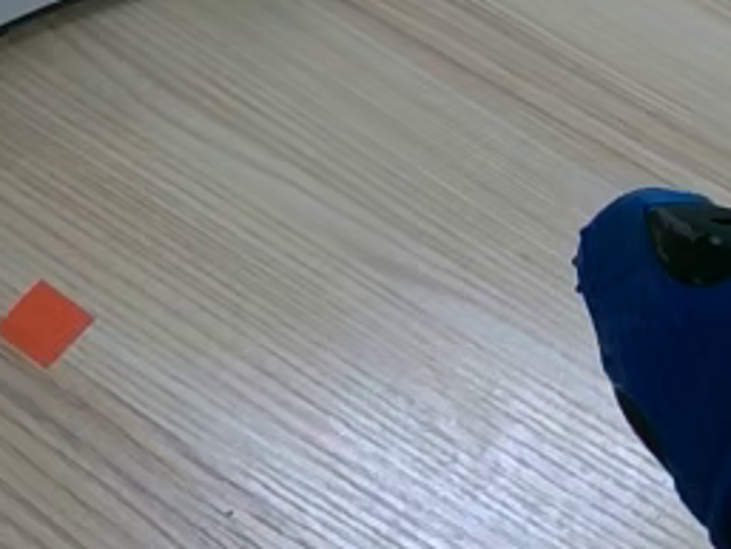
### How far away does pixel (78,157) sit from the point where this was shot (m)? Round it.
0.32

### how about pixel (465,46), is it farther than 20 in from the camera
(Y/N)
N

